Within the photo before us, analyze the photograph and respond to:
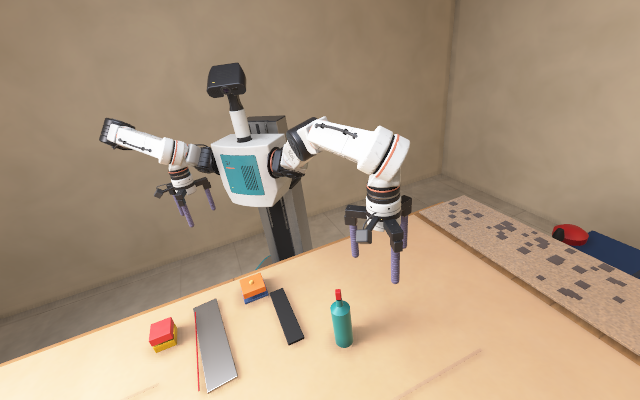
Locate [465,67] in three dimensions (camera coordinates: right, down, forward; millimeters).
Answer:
(1331, -1212, 2658)

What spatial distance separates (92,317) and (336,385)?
2153 millimetres

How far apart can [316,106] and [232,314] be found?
190.9 centimetres

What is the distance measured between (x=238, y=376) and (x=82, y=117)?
1980 millimetres

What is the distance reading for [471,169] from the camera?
293.4 cm

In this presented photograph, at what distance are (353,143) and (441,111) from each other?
2.824 m

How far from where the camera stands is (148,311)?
1.022 meters

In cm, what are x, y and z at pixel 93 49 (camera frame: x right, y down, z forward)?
(-137.1, -91.1, 175.9)

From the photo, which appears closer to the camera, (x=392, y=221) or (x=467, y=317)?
(x=392, y=221)

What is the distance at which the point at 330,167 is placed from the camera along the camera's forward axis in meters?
2.740

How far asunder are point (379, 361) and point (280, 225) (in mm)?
1002

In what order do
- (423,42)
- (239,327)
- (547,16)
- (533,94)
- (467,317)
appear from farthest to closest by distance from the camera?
1. (423,42)
2. (533,94)
3. (547,16)
4. (239,327)
5. (467,317)

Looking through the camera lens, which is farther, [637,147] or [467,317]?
[637,147]

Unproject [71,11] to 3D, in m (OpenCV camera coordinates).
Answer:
(-1.418, -1.075, 1.658)

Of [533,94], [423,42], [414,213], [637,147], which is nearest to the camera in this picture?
[414,213]

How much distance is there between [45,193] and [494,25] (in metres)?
3.517

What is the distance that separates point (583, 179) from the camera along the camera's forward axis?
6.733ft

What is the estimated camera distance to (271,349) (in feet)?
2.722

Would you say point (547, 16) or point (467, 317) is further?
point (547, 16)

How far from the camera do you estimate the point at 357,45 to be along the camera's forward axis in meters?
2.377

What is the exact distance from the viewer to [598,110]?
6.111ft

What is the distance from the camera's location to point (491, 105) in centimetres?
253.2

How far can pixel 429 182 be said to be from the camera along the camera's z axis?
10.466ft
